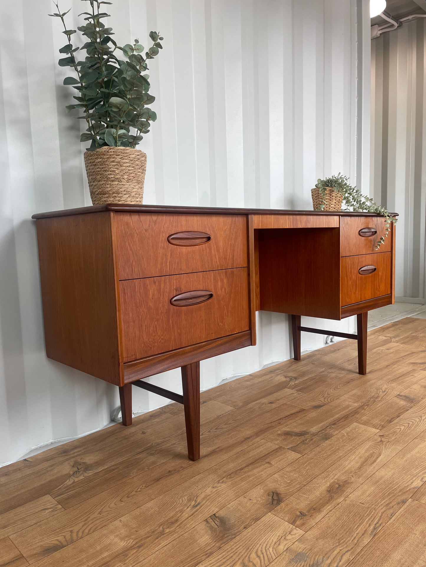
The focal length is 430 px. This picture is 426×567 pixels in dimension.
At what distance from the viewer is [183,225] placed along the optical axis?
1.12 meters

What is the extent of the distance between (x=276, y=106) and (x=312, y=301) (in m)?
0.96

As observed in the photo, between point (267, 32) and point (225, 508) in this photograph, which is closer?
point (225, 508)

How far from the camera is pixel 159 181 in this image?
1.62m

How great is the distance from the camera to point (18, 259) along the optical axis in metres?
1.28

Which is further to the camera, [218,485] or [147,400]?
[147,400]

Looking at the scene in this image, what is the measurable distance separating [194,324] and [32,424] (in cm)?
62

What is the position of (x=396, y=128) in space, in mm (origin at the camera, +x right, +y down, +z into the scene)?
(1633, -1381, 3850)

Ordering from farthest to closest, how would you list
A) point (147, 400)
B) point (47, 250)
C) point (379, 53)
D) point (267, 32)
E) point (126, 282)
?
point (379, 53) → point (267, 32) → point (147, 400) → point (47, 250) → point (126, 282)

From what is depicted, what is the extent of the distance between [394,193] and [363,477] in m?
3.31

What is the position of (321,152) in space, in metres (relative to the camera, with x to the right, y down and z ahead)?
(0.58, -0.70, 2.31)

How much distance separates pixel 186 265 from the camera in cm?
115

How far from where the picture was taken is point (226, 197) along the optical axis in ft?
6.11

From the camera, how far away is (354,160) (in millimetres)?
2559

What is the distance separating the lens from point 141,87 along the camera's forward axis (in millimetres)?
1216

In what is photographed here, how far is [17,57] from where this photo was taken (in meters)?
1.23

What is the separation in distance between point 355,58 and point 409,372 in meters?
1.79

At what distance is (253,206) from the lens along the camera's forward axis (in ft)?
6.51

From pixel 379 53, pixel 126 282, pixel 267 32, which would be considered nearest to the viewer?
pixel 126 282

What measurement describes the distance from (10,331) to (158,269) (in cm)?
53

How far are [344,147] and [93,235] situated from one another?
188 centimetres

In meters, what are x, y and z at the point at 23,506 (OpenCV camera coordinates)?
(-0.47, 0.55, 1.07)

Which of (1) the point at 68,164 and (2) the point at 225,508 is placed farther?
(1) the point at 68,164
